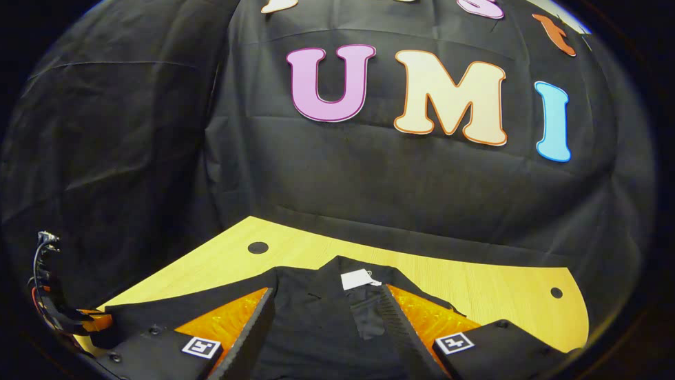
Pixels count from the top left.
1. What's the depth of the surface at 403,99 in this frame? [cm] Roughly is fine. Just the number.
63
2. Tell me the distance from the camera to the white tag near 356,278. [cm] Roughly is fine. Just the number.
46
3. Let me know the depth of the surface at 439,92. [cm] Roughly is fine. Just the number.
58
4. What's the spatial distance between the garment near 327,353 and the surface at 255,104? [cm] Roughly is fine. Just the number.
91
